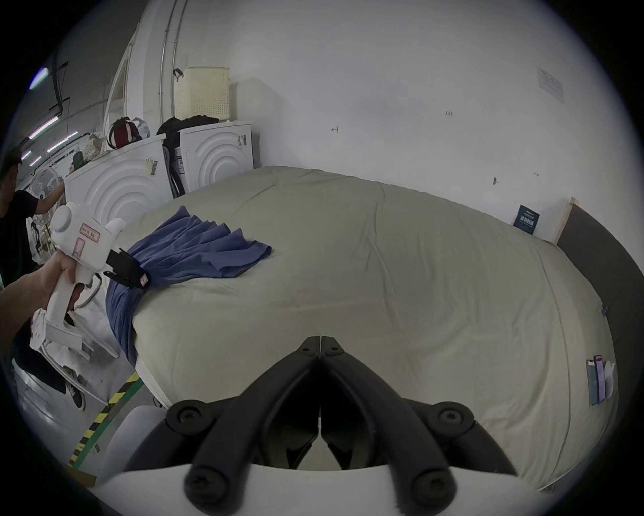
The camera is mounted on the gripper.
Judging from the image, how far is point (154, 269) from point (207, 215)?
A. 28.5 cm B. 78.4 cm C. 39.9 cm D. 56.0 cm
A
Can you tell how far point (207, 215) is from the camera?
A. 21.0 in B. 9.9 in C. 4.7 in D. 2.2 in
A
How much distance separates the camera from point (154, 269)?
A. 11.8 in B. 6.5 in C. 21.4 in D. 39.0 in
A
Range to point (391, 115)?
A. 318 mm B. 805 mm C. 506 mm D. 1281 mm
B
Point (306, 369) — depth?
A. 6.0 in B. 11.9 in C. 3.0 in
C
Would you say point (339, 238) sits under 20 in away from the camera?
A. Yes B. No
A
